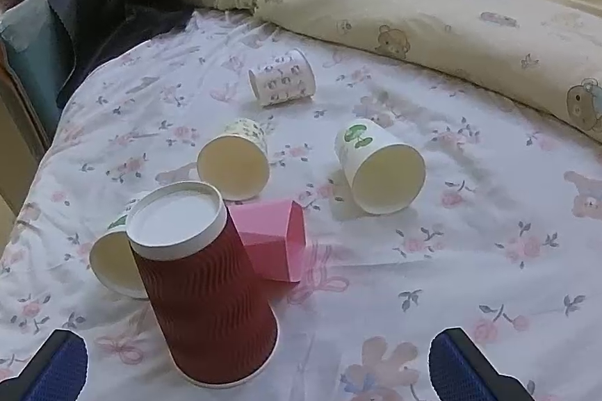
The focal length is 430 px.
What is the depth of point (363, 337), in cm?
28.6
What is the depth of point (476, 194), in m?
0.355
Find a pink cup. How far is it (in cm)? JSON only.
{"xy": [275, 238], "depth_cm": 30.3}
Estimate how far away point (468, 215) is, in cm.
34.2
